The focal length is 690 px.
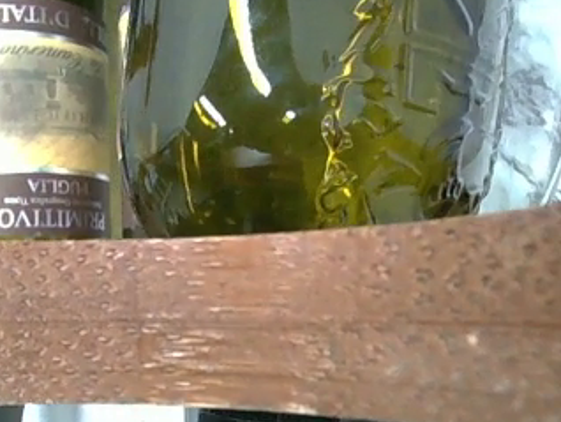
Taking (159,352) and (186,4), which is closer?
(159,352)

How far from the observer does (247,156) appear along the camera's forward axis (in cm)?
10.5

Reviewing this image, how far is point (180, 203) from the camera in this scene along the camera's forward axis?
0.357 feet

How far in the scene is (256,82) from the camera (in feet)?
0.346

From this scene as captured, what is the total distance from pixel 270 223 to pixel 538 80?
0.221m

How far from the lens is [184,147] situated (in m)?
0.109

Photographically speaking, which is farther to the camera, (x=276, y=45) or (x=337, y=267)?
(x=276, y=45)

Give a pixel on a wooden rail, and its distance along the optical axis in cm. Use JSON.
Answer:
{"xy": [201, 316], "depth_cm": 6.7}

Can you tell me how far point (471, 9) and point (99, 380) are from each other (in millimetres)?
85

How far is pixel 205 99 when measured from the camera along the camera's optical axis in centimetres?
10.8

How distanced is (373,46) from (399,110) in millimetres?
10

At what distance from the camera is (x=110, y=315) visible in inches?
2.58

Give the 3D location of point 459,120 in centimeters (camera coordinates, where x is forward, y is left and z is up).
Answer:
(11.6, -2.8, 1.4)

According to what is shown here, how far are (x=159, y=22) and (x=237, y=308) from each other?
66 millimetres

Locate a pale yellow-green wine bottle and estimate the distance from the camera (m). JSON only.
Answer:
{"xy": [341, 32], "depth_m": 0.107}

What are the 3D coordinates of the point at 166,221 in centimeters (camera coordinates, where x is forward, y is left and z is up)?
(11.1, 1.8, -0.2)

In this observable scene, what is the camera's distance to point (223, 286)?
67 millimetres

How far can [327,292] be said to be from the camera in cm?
6.5
